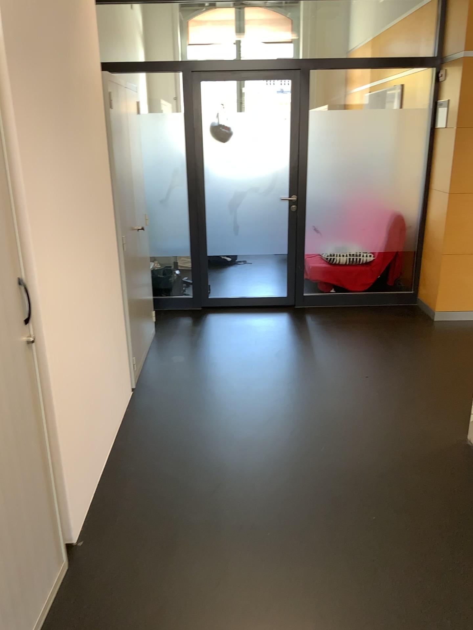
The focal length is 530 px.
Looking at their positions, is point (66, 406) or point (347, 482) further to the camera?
point (347, 482)

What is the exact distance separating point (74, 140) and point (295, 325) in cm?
266

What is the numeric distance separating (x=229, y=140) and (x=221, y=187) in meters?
0.40

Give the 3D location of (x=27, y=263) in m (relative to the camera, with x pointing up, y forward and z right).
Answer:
(0.14, 1.61, -0.64)

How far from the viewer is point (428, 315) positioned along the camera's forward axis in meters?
4.65

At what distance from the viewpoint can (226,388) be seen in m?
3.39

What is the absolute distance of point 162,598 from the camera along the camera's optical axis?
6.11 ft

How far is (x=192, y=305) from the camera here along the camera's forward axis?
4.82 m

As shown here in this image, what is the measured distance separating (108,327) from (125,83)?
1915 mm

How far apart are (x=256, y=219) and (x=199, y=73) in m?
1.31

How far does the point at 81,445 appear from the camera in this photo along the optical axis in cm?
228

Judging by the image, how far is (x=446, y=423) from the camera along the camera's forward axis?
294cm

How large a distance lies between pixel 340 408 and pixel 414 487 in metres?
0.77

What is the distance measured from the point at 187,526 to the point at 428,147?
3.70 meters

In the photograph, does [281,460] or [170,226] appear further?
[170,226]

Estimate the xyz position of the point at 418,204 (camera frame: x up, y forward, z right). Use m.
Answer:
(0.92, 4.66, 1.63)

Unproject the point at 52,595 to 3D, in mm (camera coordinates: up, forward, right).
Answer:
(-1023, 1867, -653)

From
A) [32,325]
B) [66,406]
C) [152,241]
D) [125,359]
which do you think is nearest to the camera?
[32,325]

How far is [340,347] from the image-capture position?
4.02 meters

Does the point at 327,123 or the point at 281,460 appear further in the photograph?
the point at 327,123

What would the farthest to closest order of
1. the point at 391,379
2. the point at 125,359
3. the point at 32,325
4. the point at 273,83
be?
the point at 273,83
the point at 391,379
the point at 125,359
the point at 32,325

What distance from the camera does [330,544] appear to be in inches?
82.7

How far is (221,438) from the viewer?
2.84 meters
